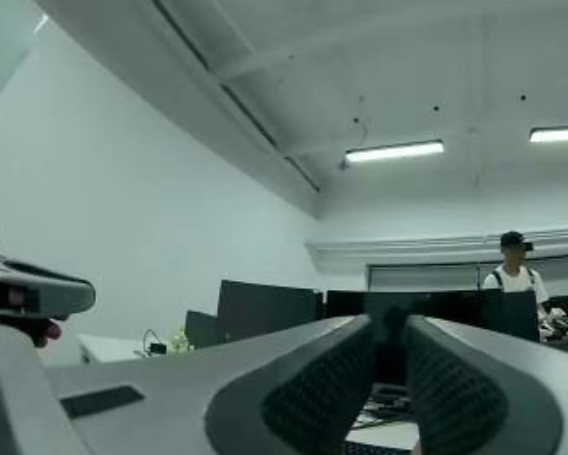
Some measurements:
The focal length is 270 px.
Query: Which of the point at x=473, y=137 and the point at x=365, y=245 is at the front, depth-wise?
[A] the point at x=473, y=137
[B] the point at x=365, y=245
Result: [A] the point at x=473, y=137
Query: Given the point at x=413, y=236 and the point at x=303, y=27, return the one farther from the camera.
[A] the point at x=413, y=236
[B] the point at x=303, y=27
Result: [A] the point at x=413, y=236
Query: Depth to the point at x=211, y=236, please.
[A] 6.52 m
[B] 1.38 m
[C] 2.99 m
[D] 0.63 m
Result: [C] 2.99 m
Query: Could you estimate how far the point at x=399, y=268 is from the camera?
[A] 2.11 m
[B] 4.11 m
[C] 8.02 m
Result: [B] 4.11 m
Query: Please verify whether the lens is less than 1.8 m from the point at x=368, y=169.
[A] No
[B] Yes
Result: [A] No
